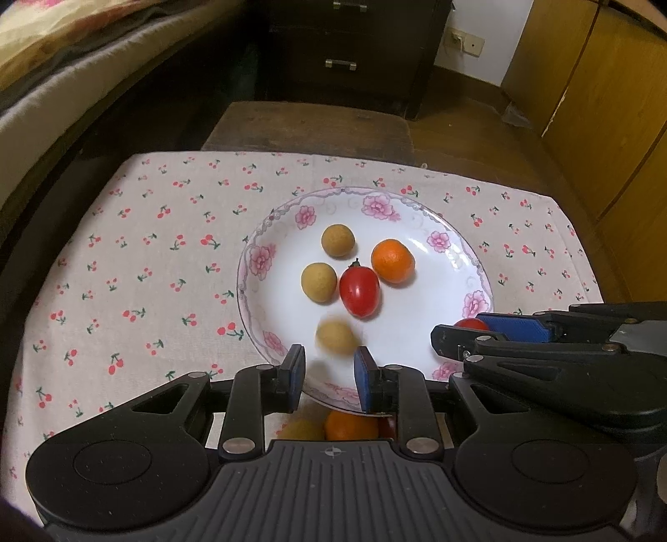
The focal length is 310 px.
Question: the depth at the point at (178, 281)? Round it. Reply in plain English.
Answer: Somewhere near 9 inches.

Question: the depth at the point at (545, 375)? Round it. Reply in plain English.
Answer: Somewhere near 3 inches.

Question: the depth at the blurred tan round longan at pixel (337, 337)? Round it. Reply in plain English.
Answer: Somewhere near 8 inches.

